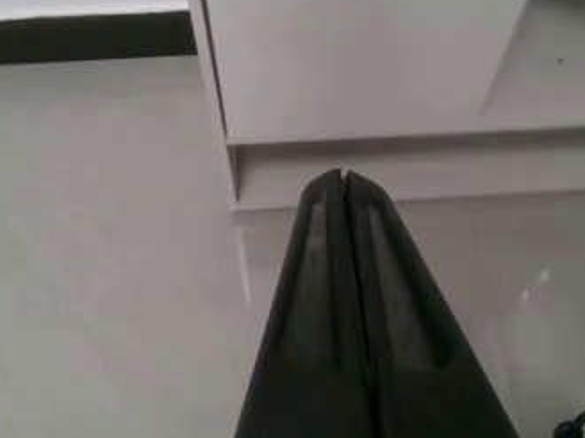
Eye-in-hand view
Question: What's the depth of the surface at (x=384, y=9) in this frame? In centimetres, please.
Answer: 40.2 centimetres.

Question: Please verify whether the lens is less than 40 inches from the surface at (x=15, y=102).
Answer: Yes.

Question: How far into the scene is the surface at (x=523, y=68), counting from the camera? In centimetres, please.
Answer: 54.7 centimetres.

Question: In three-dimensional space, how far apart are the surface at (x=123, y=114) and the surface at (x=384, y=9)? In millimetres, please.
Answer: 379 millimetres.

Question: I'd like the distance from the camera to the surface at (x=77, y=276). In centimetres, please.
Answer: 57.9 centimetres.

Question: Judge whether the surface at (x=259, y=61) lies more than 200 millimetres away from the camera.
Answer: Yes.

